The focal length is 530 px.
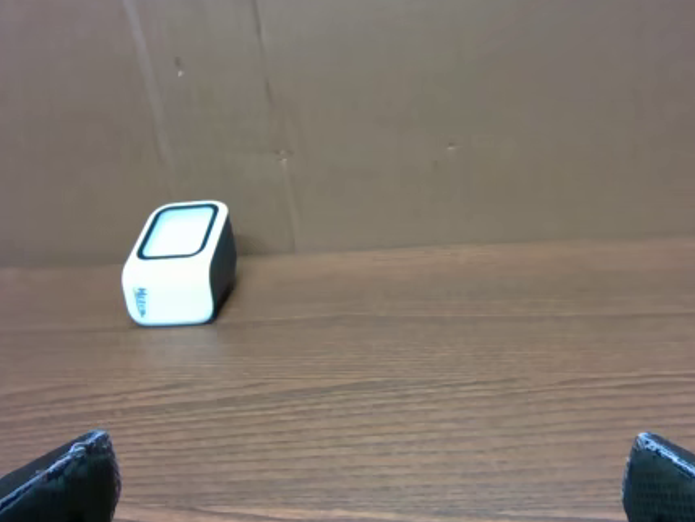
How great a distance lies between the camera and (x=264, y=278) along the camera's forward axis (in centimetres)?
60.9

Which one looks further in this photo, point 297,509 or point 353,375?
point 353,375

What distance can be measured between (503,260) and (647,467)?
1.684ft

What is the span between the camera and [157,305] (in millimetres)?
523

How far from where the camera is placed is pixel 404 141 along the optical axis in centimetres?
59.6

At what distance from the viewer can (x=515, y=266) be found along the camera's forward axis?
1.842ft

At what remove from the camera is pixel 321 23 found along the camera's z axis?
21.99 inches

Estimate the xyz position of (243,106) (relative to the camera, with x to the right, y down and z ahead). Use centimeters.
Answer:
(-11.8, -17.7, 60.8)

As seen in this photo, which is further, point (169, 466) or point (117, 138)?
point (117, 138)

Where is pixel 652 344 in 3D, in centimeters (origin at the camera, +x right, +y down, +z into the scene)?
(24.6, 6.7, 41.1)

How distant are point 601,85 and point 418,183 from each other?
0.219 metres

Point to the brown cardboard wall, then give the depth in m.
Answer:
(504, 91), 0.558 m

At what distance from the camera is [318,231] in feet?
2.156

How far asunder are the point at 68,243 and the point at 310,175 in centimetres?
35.2

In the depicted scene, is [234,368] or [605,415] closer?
[605,415]

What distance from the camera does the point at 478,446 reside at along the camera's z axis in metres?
0.337

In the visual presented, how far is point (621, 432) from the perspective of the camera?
0.332 metres

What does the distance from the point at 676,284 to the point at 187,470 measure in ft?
1.513
